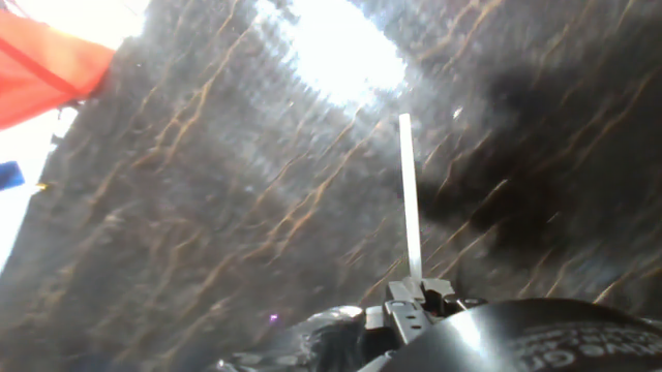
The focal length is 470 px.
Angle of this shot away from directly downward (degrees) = 16°
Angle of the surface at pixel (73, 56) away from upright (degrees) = 86°
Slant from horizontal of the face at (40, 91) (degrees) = 32°
